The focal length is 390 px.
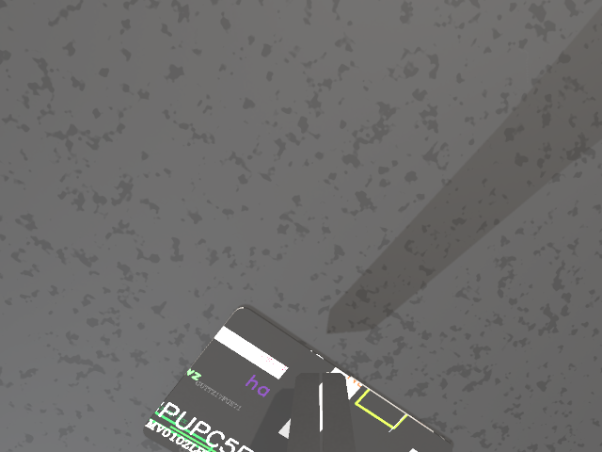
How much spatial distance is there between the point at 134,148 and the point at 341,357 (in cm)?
8.3

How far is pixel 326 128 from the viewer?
0.332ft

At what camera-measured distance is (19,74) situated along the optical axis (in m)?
0.10

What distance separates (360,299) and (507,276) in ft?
0.14

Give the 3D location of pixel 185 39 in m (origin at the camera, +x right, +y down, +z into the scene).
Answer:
(-0.028, -0.045, 0.096)

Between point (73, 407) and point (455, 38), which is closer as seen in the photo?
point (455, 38)

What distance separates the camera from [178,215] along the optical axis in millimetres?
107

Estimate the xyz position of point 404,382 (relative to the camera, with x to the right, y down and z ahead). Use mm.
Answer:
(33, 49, 120)

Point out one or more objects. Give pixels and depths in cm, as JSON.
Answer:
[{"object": "card", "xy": [259, 398], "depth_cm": 12.0}]

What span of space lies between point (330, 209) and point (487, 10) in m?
0.06

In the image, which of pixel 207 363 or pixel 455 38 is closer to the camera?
pixel 455 38

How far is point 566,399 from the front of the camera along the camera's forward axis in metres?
0.12

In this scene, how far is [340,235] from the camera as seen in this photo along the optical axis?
0.11 meters

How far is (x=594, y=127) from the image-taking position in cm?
10.1

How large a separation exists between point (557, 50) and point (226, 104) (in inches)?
3.36

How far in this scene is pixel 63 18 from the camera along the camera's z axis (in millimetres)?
95

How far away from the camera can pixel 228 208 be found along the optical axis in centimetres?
10.6
